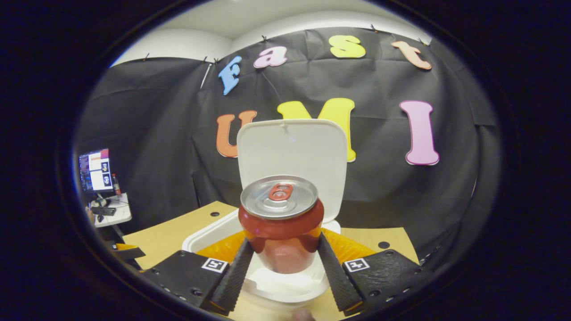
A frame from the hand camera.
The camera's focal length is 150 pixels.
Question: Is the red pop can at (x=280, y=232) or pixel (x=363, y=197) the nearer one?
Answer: the red pop can at (x=280, y=232)

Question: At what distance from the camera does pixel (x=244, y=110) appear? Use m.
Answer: 0.713 meters

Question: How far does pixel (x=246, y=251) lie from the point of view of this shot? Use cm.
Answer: 9.3 centimeters

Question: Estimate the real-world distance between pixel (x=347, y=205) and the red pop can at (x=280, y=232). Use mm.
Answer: 533 millimeters

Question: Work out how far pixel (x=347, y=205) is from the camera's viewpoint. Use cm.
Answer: 52.8 centimeters

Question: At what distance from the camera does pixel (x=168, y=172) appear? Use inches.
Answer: 30.1 inches

